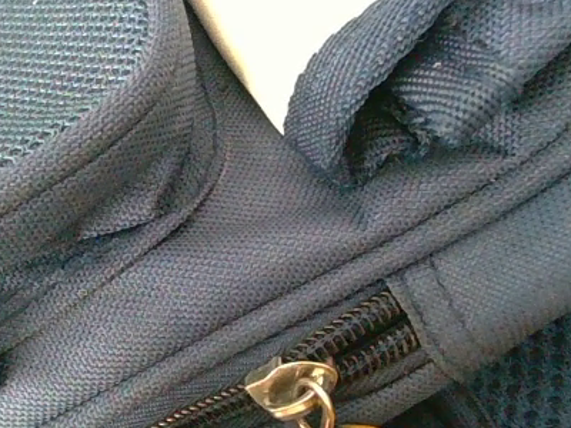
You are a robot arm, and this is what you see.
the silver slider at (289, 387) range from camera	85 millimetres
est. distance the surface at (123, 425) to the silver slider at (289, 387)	27 millimetres
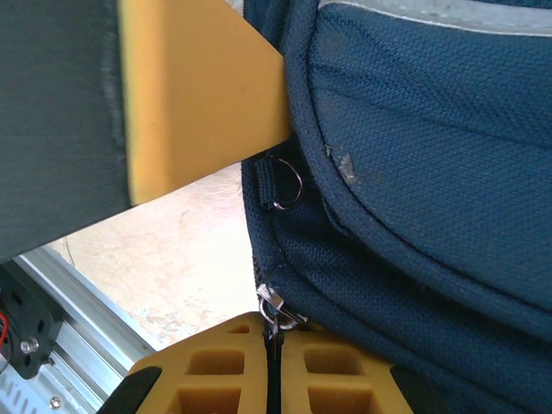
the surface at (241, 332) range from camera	80 millimetres
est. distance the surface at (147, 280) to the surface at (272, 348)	184 millimetres
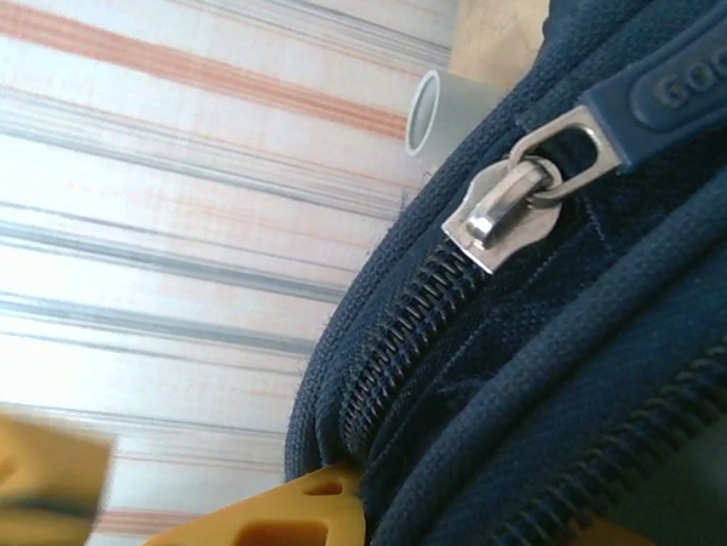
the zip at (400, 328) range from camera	74 millimetres
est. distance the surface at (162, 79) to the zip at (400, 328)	675 millimetres
